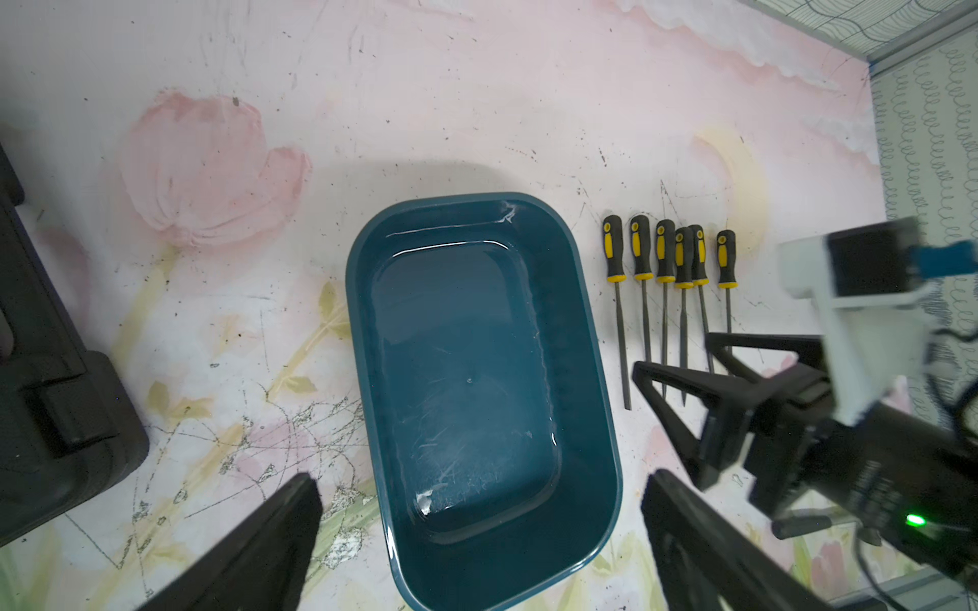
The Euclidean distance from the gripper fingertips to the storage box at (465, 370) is 7.4in.
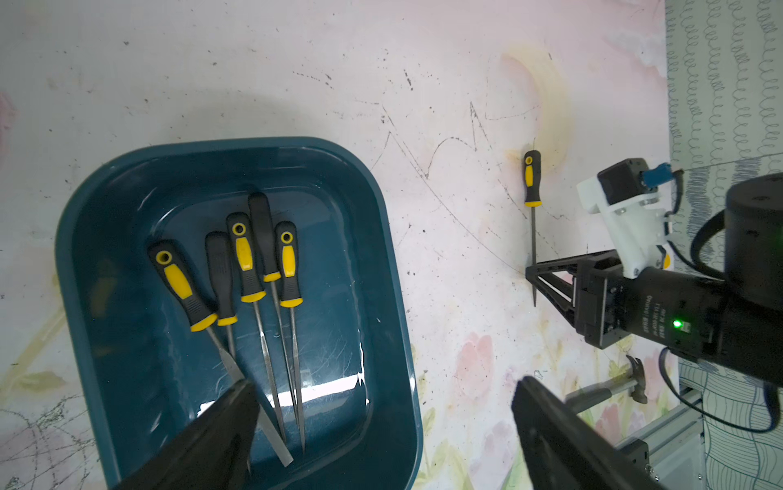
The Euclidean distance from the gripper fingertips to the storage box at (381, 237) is 4.3in.
